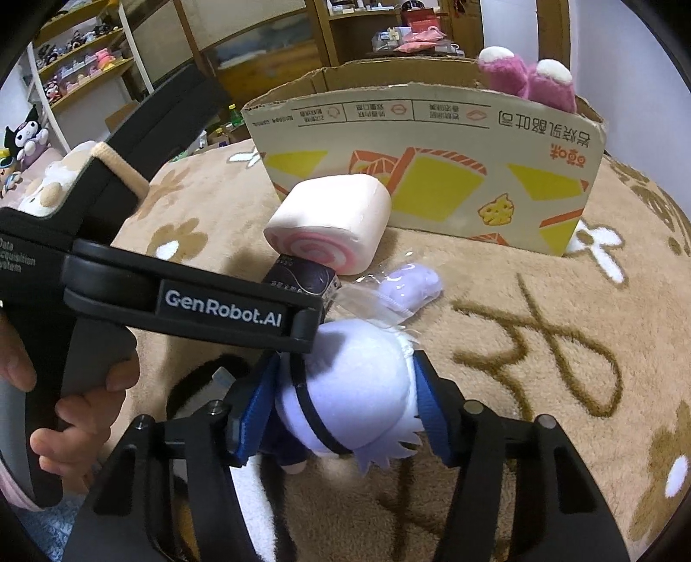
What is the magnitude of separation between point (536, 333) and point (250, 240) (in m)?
0.235

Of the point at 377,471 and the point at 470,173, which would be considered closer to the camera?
the point at 377,471

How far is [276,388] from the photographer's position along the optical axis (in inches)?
3.98

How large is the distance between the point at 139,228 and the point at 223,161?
0.181 m

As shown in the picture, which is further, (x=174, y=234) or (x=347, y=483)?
(x=174, y=234)

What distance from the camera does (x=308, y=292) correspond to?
0.157m

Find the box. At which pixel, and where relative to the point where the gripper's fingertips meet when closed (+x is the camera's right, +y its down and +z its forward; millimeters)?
(432, 143), offset (49, -118, 1)

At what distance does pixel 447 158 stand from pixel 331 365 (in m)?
0.129

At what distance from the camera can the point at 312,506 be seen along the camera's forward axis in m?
0.102

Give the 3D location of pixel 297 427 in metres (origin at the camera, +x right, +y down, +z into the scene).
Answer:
(-0.018, 0.054, 0.091)

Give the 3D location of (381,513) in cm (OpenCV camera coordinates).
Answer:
(1.8, 11.1, 9.5)

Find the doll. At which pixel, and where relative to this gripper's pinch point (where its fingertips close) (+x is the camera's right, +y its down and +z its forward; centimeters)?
(358, 380), offset (0.4, -0.3, -3.7)

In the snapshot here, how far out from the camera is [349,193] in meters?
0.156

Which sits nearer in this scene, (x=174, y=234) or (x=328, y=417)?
(x=328, y=417)

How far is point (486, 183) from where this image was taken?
13.7 centimetres

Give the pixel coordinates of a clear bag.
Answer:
[410,280]

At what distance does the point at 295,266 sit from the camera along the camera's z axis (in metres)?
0.168

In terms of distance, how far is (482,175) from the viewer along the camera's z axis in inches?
5.27

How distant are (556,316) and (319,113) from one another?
0.194 m

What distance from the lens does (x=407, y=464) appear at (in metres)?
0.108
